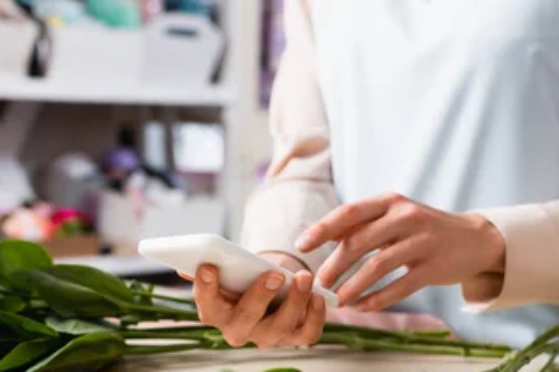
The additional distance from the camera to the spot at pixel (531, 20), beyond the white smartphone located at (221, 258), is 35.5 cm.
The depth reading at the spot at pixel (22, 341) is 108.7 cm.
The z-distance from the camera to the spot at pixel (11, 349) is 108.5 cm.
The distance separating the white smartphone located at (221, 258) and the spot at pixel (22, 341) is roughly 17.9 cm.
